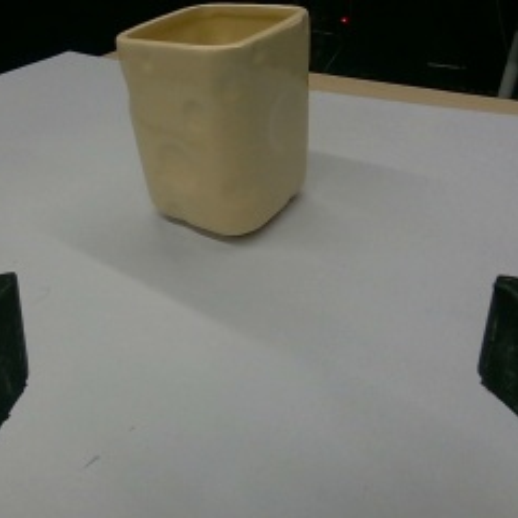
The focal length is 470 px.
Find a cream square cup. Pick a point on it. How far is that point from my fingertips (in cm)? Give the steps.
Where the fingertips would meet: at (245, 285), depth ≈ 11.2 cm
Cream square cup: at (221, 115), depth ≈ 22.5 cm
Ahead = object depth - fingertip depth = 22.5 - 11.2 = 11.3 cm
Right of the fingertips ≈ -0.3 cm
Down from the fingertips ≈ -7.5 cm
Distance = √(ahead² + right² + down²) = √(11.3² + (-0.3)² + (-7.5)²) = 13.6 cm
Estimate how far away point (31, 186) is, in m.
0.363
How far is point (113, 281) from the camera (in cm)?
26.3
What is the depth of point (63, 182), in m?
0.363
